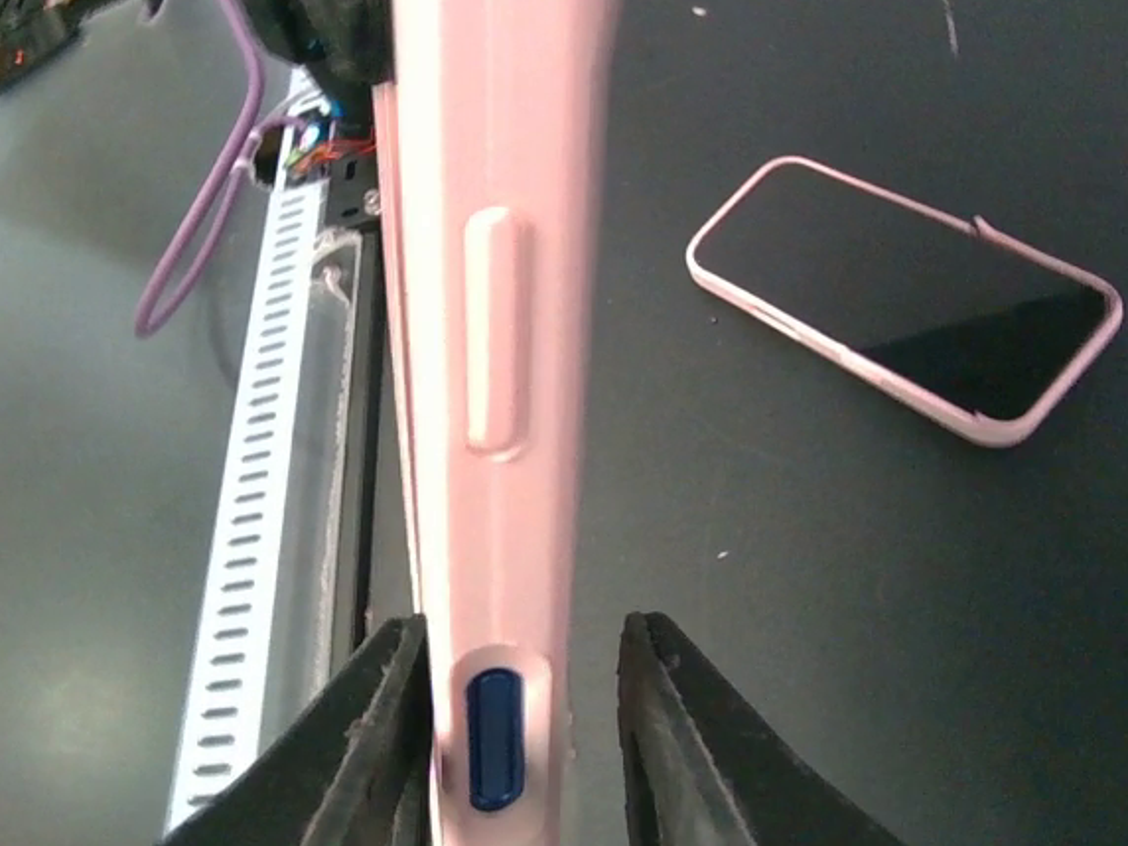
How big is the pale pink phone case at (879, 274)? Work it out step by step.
True span ≈ 15.4 cm
Endpoints: (734, 195), (1073, 380)
Apparent span = √((1073 - 734)² + (380 - 195)²) = 386 px
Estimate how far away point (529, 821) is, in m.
0.08
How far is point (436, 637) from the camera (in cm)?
7.2
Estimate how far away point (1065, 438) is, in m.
0.27
